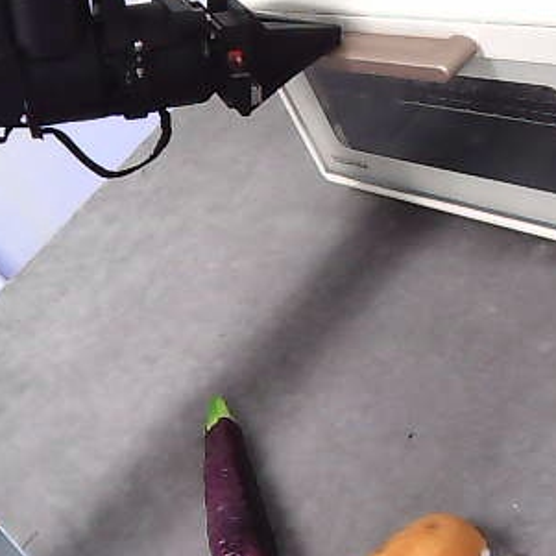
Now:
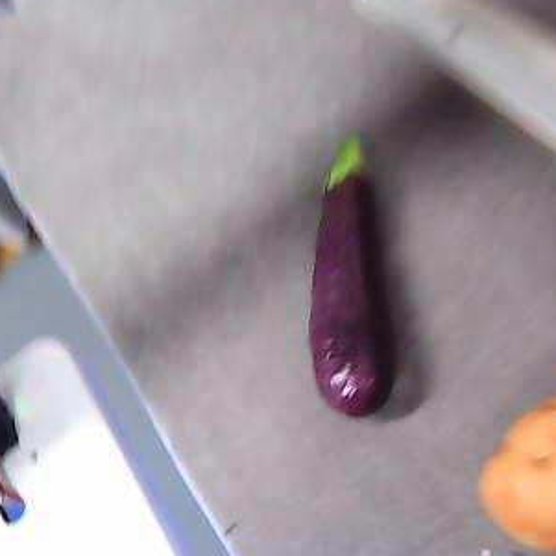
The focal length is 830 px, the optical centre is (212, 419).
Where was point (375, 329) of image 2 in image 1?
[256, 526]
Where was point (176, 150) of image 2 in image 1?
[90, 429]
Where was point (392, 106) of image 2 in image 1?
[245, 373]
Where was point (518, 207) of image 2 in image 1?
[344, 425]
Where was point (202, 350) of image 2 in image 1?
out of view
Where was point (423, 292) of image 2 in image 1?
[290, 497]
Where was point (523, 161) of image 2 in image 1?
[342, 394]
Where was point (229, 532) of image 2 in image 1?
out of view
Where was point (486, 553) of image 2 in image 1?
out of view
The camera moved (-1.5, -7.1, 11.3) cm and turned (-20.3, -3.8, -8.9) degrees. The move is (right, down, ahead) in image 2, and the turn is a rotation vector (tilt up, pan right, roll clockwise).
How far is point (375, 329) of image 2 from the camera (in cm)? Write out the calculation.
Same point in image 1: (256, 526)
Lens distortion: small
Corrected for the turn = (256, 526) rotated by (20.3, 3.8, 8.9) degrees = (319, 239)
Parallax in y = 239 - 329 = -90 px
Pixels from centre = 239 - 419 = -180 px
Depth = (focal length * move down - pixels from centre * move ahead) / parallax = (830 * (-7.1) - (-180) * 11.3) / (-90) = (-5893 - (-2034)) / (-90) = -3859 / (-90) = 42.9 cm
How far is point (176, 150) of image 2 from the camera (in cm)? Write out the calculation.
Same point in image 1: (90, 429)
Lens distortion: small
Corrected for the turn = (90, 429) rotated by (20.3, 3.8, 8.9) degrees = (164, 109)
Parallax in y = 109 - 150 = -41 px
Pixels from centre = 109 - 419 = -310 px
Depth = (focal length * move down - pixels from centre * move ahead) / parallax = (830 * (-7.1) - (-310) * 11.3) / (-41) = (-5893 - (-3503)) / (-41) = -2390 / (-41) = 58.3 cm
